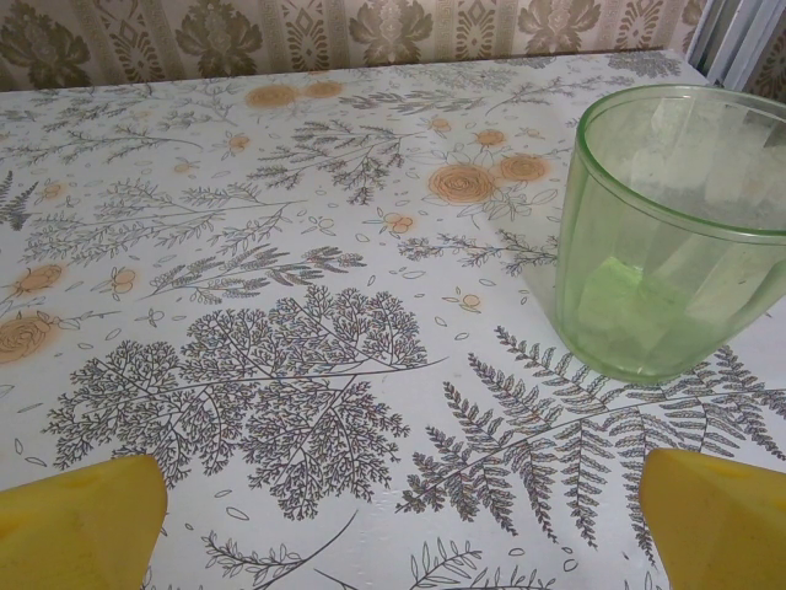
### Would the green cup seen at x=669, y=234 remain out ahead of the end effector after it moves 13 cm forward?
no

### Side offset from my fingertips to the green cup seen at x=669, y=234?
right by 7.4 cm

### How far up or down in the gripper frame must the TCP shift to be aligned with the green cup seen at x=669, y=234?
up by 3.2 cm

